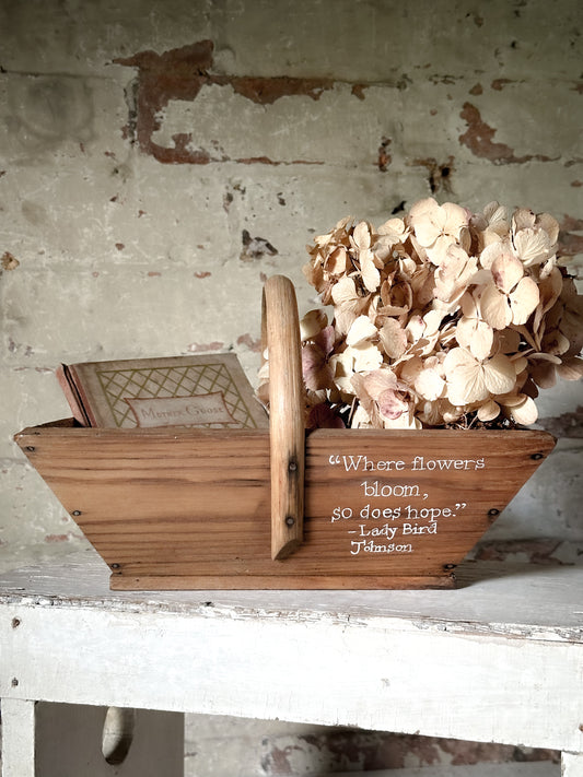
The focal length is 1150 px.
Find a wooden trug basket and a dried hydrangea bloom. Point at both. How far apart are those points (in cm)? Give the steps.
Wooden trug basket: at (282, 490), depth ≈ 85.1 cm
Dried hydrangea bloom: at (439, 318), depth ≈ 85.6 cm
Difference in the image plane ≈ 17.3 cm
Depth difference = 85.6 - 85.1 = 0.5 cm
Straight-line distance = sqrt(difference in the image plane^2 + depth difference^2) = sqrt(17.3^2 + 0.5^2) = 17.3 cm
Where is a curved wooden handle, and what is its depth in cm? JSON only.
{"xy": [286, 413], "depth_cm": 83.3}
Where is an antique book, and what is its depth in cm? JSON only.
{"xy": [162, 392], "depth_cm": 92.4}
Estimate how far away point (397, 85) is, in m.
1.24
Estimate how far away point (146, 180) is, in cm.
123.1
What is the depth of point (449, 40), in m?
1.24
